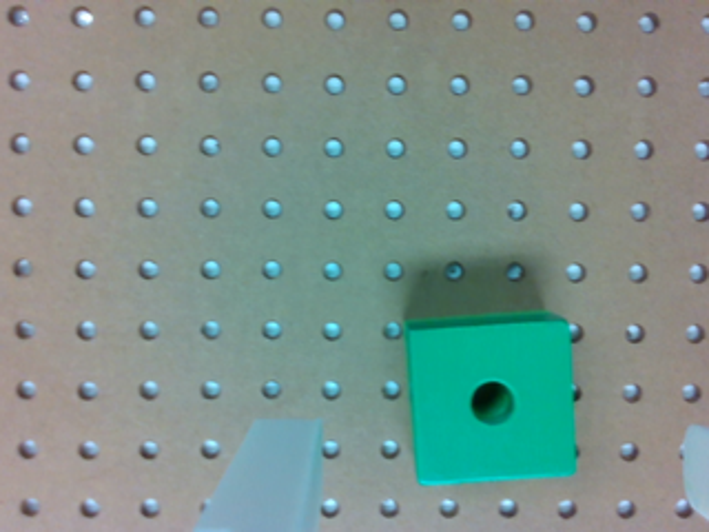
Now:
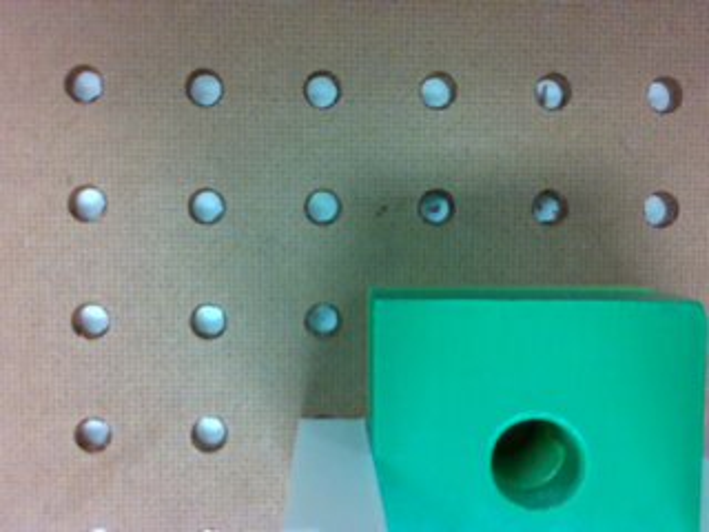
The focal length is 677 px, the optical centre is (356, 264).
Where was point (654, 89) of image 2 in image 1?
[573, 209]
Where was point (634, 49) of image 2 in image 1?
[562, 188]
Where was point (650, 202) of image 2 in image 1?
[570, 269]
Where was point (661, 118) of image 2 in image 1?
[577, 224]
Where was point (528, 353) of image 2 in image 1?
[496, 351]
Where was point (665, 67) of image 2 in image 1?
[579, 197]
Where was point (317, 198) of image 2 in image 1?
[390, 266]
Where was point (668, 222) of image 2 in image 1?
[580, 279]
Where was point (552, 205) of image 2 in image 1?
[517, 269]
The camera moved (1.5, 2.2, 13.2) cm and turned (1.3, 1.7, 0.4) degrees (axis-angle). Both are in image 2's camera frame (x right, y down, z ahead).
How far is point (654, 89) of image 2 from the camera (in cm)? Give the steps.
In image 1: (573, 209)
Lens distortion: small
Corrected for the turn = (573, 209) rotated by (-1.3, -1.7, -0.4) degrees = (550, 223)
Shift in y = 223 - 89 = 134 px
Pixels from centre = 223 - 264 = -41 px
Depth = (focal length * move down - pixels from centre * move ahead) / shift = (677 * 2.2 - (-41) * 13.2) / 134 = (1489.4 - (-541.2)) / 134 = 2030.6 / 134 = 15.2 cm
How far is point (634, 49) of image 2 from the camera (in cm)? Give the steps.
In image 1: (562, 188)
Lens distortion: small
Corrected for the turn = (562, 188) rotated by (-1.3, -1.7, -0.4) degrees = (539, 203)
Shift in y = 203 - 49 = 154 px
Pixels from centre = 203 - 264 = -61 px
Depth = (focal length * move down - pixels from centre * move ahead) / shift = (677 * 2.2 - (-61) * 13.2) / 154 = (1489.4 - (-805.2)) / 154 = 2294.6 / 154 = 14.9 cm
